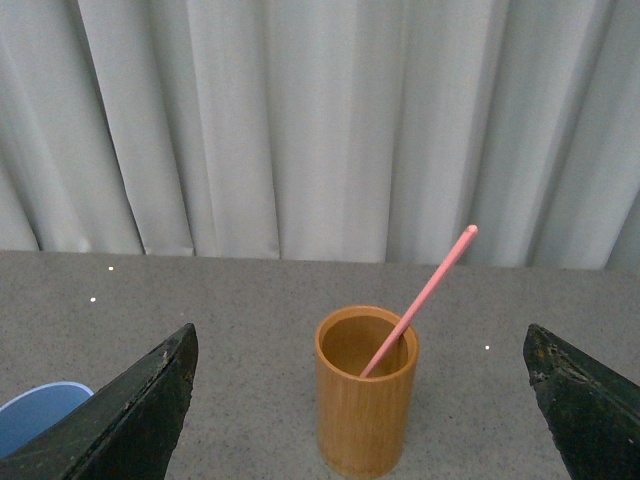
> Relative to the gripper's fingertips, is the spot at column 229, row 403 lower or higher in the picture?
Lower
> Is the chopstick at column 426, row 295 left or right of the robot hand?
Right
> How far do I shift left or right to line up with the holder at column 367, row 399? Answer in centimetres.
2.5 cm to the right
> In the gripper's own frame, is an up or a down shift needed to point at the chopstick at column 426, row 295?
Down
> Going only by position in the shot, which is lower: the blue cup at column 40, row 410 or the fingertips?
The blue cup at column 40, row 410
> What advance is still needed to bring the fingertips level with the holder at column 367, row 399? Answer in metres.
Around 0.115 m
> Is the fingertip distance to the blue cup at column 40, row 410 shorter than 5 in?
No
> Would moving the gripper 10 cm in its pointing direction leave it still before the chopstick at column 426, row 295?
Yes
